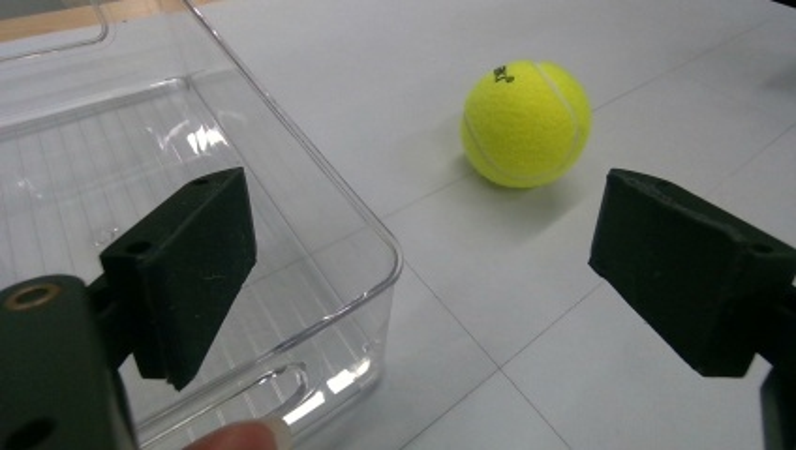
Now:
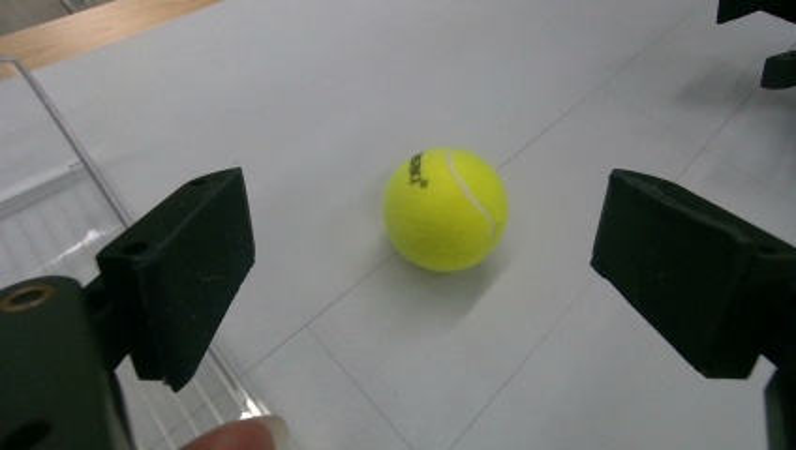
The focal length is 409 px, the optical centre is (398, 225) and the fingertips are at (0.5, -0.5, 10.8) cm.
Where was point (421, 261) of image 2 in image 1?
[499, 168]
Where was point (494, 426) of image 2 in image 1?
[570, 336]
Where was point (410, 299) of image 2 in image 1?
[482, 213]
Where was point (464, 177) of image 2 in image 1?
[551, 75]
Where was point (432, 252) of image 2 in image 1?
[514, 148]
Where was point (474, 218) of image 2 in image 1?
[559, 113]
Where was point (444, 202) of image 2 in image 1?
[530, 94]
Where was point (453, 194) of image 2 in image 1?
[540, 87]
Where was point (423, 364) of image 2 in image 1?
[494, 270]
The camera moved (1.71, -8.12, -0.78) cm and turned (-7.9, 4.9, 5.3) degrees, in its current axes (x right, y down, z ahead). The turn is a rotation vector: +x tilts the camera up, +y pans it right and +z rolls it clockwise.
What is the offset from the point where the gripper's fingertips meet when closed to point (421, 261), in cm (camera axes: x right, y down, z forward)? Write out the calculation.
Same point in image 1: (499, 168)
Lens distortion: small
With the camera's turn undone = (499, 168) rotated by (7.9, -4.9, -5.3) degrees = (457, 103)
Shift in y = 103 - 261 = -158 px
Pixels from centre = 103 - 225 = -122 px
Depth = (focal length * move down - pixels from centre * move ahead) / shift = (409 * (-8.12) - (-122) * (-0.78)) / (-158) = (-3321.08 - 95.16) / (-158) = -3416.24 / (-158) = 21.6 cm
Right of the camera = (x - centre x) * depth / focal length = (421 - 398) * 21.6 / 409 = 1.2 cm
Down from the camera = (y - centre y) * depth / focal length = (261 - 225) * 21.6 / 409 = 1.9 cm
From the fingertips = (right, down, depth) - fingertips = (1.2, 1.9, 21.6) - (0.5, -0.5, 10.8) = (0.7, 2.4, 10.8) cm
Would the fingertips close on that exact spot? no
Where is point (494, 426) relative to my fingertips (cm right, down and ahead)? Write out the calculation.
Same point in image 1: (570, 336)
Lens distortion: small
With the camera's turn undone = (570, 336) rotated by (7.9, -4.9, -5.3) degrees = (533, 261)
Shift in y = 261 - 426 = -165 px
Pixels from centre = 261 - 225 = 36 px
Depth = (focal length * move down - pixels from centre * move ahead) / shift = (409 * (-8.12) - 36 * (-0.78)) / (-165) = (-3321.08 - (-28.08)) / (-165) = -3293 / (-165) = 20.0 cm
Right of the camera = (x - centre x) * depth / focal length = (494 - 398) * 20.0 / 409 = 4.7 cm
Down from the camera = (y - centre y) * depth / focal length = (426 - 225) * 20.0 / 409 = 9.8 cm
From the fingertips = (right, down, depth) - fingertips = (4.7, 9.8, 20.0) - (0.5, -0.5, 10.8) = (4.2, 10.3, 9.2) cm
Would the fingertips close on that exact spot? no
